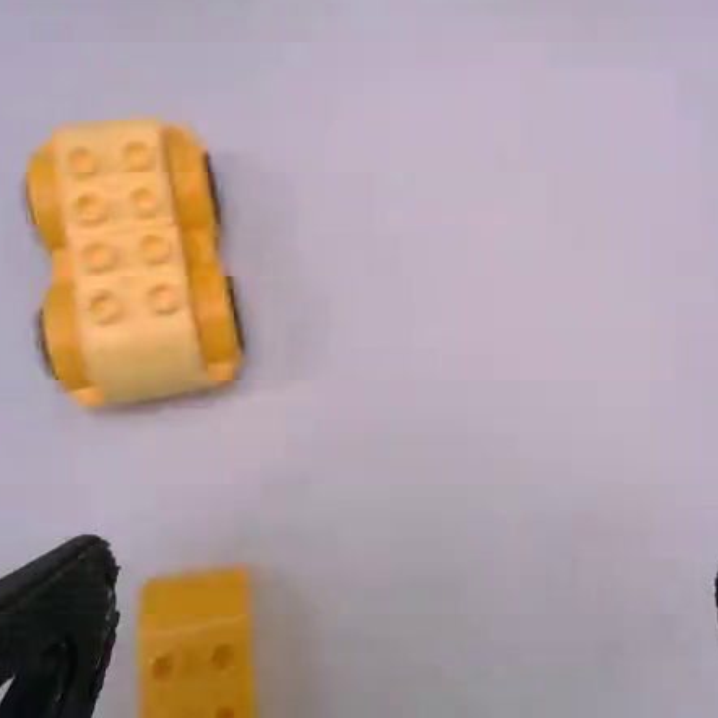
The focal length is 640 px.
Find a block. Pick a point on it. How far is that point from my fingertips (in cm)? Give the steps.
Where the fingertips would meet: pixel (422, 569), depth ≈ 9.5 cm
Block: pixel (194, 624), depth ≈ 18.3 cm
Forward = object depth − fingertip depth = 18.3 − 9.5 = 8.8 cm
Right of the fingertips ≈ -6.5 cm
Down from the fingertips ≈ 4.9 cm
Total distance = √(forward² + right² + down²) = √(8.8² + (-6.5)² + 4.9²) = 12.0 cm
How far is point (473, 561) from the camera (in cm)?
22.8
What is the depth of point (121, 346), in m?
0.18
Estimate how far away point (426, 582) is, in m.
0.22
